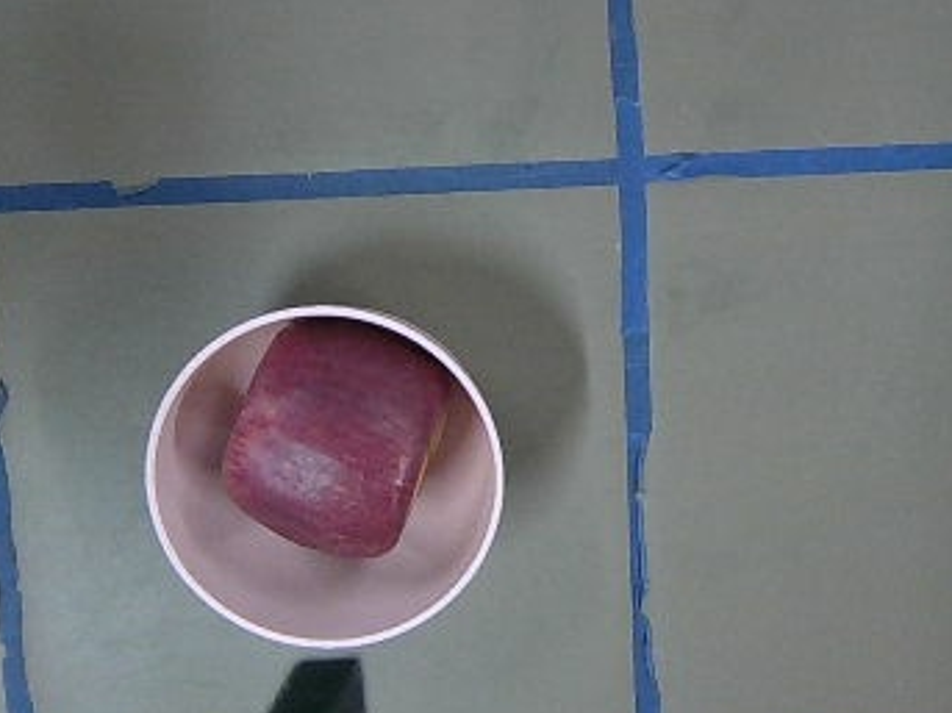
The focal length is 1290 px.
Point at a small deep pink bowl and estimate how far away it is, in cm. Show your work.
Pixel: (295, 595)
Opposite edges: (145, 477), (500, 477)
Apparent size = 500 - 145 = 355 px
Physical size: about 11.9 cm
Depth = focal length * physical size / apparent size = 1290 * 11.9 / 355 = 43.2 cm
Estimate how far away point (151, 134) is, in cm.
46.4
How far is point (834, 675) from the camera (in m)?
0.503
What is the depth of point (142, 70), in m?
0.461
